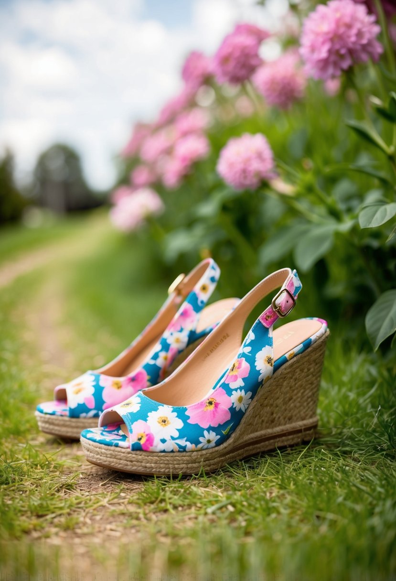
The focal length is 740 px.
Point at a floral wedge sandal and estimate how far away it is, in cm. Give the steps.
Location: (222, 394)
Edge pixels: (107, 467), (326, 326)
Size in the image = sqrt((326 - 107)**2 + (467 - 326)**2) = 260 px
Physical size ~ 22.3 cm
Distance from the camera = focal length * physical size / size in the image = 740 * 22.3 / 260 = 63.5 cm
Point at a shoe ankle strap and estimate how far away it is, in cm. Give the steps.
Location: (194, 290)
Edge pixels: (170, 325), (213, 260)
Size in the image = sqrt((213 - 170)**2 + (325 - 260)**2) = 78 px
Physical size ~ 7.6 cm
Distance from the camera = focal length * physical size / size in the image = 740 * 7.6 / 78 = 72.1 cm
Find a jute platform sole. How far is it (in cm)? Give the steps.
Location: (253, 432)
Edge pixels: (94, 463), (317, 390)
Size in the image = sqrt((317 - 94)**2 + (463 - 390)**2) = 235 px
Physical size ~ 20.4 cm
Distance from the camera = focal length * physical size / size in the image = 740 * 20.4 / 235 = 64.2 cm
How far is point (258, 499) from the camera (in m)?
0.564
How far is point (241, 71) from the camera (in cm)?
97.5
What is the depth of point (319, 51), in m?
0.736
